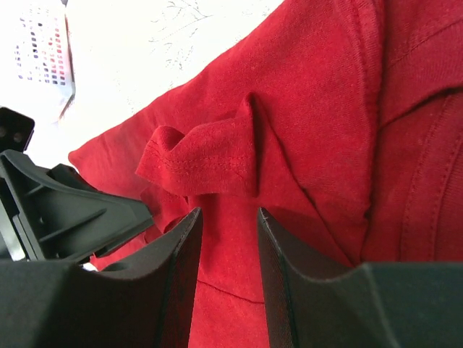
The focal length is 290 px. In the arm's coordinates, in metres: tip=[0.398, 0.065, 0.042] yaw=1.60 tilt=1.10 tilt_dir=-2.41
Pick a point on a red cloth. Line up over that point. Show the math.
Red cloth: at (325, 122)
Going straight down, the gripper lands at: (261, 207)
Error right in the image ≈ 0.040 m
Error up in the image ≈ 0.046 m
Image right, in the arm's axes = (cos(yaw), sin(yaw)) = (cos(1.60), sin(1.60)) = (-0.029, 1.000)
Image up, in the arm's axes = (-sin(yaw), cos(yaw)) = (-1.000, -0.029)
Move = error right × image right + error up × image up = 0.040 × (-0.029, 1.000) + 0.046 × (-1.000, -0.029) = (-0.047, 0.039) m
New position = tip + move = (0.398, 0.065) + (-0.047, 0.039) = (0.351, 0.104) m
Distance to move = √((-0.047)² + 0.039²) = 0.061 m
Lined up before the move (within 0.02 m)? 0.061 ≥ 0.02, so no
